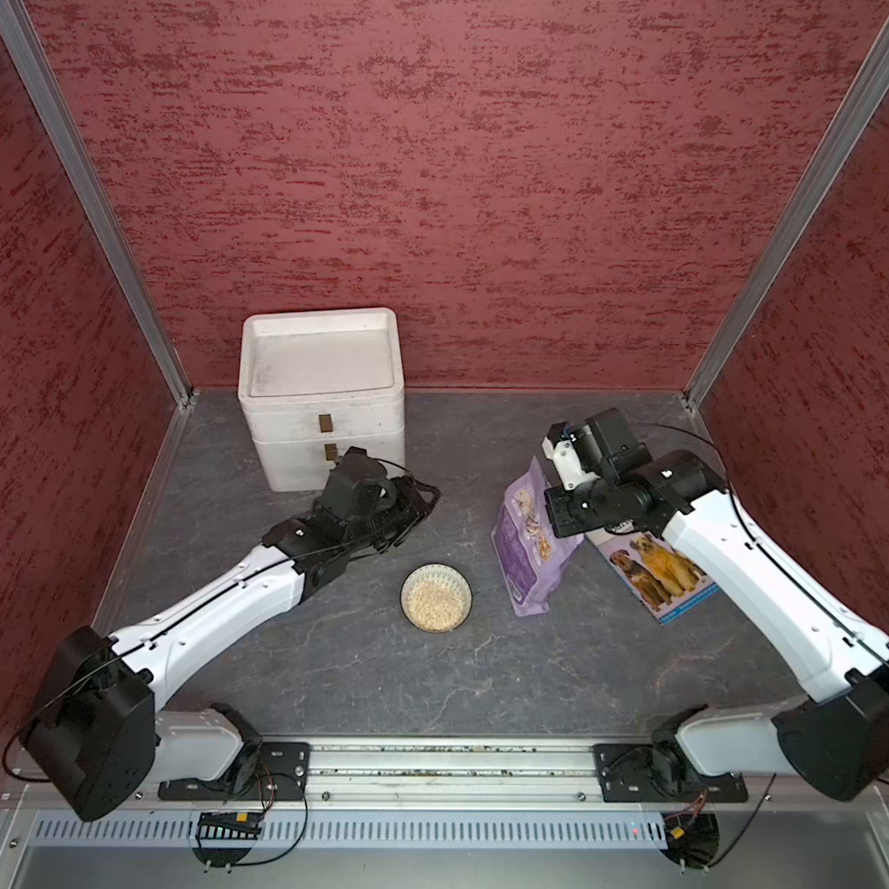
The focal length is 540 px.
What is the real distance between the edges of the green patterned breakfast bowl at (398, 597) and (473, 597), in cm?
12.1
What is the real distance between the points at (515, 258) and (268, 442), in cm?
56.7
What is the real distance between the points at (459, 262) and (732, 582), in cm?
72.7
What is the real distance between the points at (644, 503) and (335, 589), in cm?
57.6
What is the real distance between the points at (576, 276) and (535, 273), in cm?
8.1
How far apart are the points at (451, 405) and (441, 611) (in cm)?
50.7
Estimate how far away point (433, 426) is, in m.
1.172
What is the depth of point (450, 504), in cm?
104.0
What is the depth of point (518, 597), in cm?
89.0
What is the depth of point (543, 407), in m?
1.205
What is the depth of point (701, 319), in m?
1.119
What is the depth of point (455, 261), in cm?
100.6
